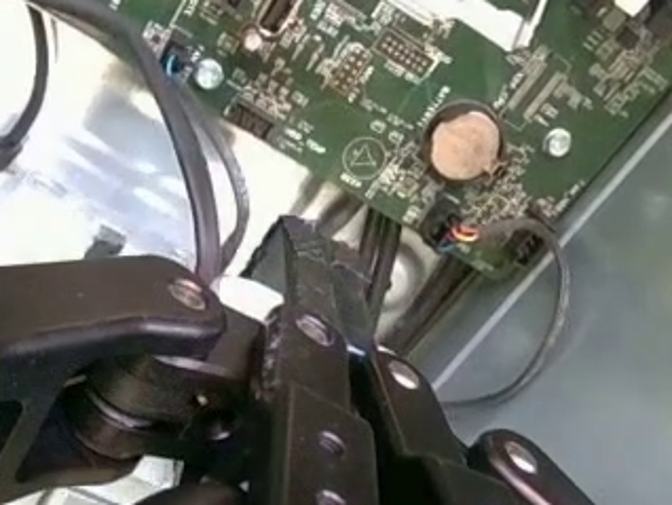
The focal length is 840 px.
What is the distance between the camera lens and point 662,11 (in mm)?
219

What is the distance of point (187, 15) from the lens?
0.226 metres

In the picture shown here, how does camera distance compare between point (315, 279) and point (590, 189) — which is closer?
point (315, 279)

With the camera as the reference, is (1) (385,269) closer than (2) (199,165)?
No

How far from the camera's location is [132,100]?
24.8cm

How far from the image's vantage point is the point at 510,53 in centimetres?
23.8

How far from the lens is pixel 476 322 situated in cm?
27.2

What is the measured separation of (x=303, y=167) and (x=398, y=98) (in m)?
0.039

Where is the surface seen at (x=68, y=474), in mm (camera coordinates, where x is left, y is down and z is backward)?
(33, 27, -99)

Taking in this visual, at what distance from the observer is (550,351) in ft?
0.764

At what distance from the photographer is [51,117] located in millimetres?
248

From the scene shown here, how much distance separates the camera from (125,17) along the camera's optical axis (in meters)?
0.213

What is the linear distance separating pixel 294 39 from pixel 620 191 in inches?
3.95

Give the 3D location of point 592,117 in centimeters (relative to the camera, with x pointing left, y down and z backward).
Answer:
(-7.1, -3.7, -24.8)

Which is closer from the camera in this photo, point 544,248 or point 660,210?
point 660,210

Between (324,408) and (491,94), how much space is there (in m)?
0.163

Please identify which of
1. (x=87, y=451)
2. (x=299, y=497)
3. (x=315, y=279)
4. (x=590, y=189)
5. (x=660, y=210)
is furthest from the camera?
(x=590, y=189)

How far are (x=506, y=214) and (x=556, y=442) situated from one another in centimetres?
7.6

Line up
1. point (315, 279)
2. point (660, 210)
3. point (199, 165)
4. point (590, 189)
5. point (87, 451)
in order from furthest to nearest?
point (590, 189)
point (660, 210)
point (199, 165)
point (315, 279)
point (87, 451)

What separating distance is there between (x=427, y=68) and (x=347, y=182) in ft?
0.127

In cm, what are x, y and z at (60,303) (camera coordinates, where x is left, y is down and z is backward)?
(3.2, 0.6, -9.5)

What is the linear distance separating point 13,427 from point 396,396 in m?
0.055

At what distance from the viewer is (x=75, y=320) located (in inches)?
3.70
